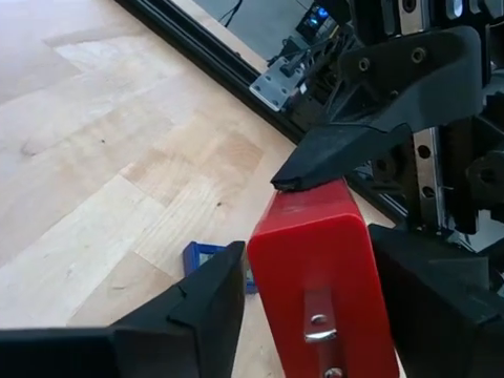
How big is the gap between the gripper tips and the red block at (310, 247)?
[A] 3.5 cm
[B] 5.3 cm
[A]
